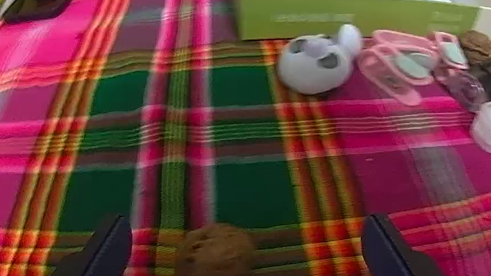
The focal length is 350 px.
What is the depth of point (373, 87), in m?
0.21
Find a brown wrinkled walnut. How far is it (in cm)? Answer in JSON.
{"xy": [213, 254], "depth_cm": 12.0}
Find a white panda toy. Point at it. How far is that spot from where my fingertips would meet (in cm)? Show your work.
Where the fingertips would meet: pixel (245, 215), depth ~ 13.1 cm
White panda toy: pixel (314, 65), depth ~ 19.8 cm
Ahead = object depth - fingertip depth = 19.8 - 13.1 = 6.7 cm
Right of the fingertips ~ 4.0 cm
Down from the fingertips ~ -6.9 cm
Total distance = sqrt(ahead**2 + right**2 + down**2) = sqrt(6.7**2 + 4.0**2 + (-6.9)**2) = 10.4 cm
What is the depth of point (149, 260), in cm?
13.3
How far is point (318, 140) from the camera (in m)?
0.18
